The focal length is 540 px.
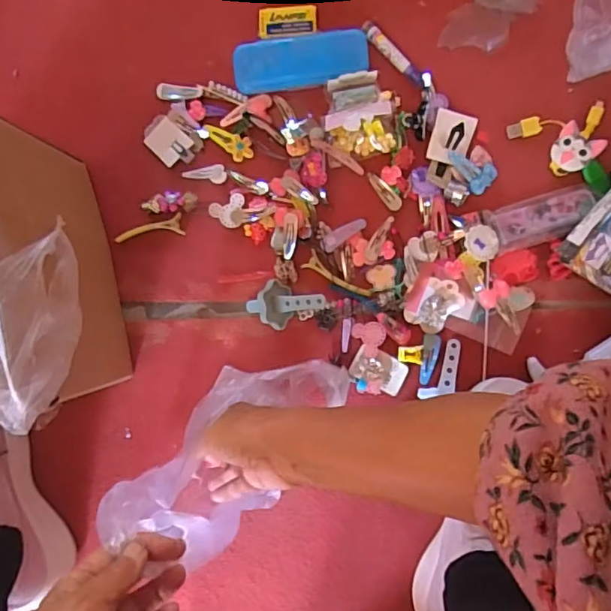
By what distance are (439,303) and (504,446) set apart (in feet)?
1.038

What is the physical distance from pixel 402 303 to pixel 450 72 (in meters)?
0.240

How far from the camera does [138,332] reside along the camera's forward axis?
0.566 metres

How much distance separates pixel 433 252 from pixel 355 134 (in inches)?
5.55

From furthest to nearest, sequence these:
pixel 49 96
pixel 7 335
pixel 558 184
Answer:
1. pixel 49 96
2. pixel 558 184
3. pixel 7 335

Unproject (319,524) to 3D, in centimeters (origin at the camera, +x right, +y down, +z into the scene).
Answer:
(1.4, 22.2, 54.8)

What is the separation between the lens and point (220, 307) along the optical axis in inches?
21.91

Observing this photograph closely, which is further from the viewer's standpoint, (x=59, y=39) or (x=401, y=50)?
(x=59, y=39)

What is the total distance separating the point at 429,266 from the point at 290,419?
0.243 m

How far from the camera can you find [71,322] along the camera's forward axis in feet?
1.264

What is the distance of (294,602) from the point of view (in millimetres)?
546

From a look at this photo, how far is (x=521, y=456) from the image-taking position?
0.205m

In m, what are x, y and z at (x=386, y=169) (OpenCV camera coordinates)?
(0.081, -0.135, 0.536)

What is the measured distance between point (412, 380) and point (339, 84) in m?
0.301

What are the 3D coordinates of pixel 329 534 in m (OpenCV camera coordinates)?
(0.024, 0.232, 0.547)

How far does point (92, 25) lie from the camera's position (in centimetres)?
60.4

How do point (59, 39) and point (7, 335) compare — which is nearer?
point (7, 335)

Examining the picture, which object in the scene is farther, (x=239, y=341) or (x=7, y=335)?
(x=239, y=341)

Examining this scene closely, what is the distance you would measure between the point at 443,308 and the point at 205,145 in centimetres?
29.3

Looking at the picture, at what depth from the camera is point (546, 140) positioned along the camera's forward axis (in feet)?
1.728

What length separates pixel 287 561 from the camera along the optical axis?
21.50 inches

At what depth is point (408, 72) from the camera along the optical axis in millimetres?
541

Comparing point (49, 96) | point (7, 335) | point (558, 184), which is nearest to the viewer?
point (7, 335)
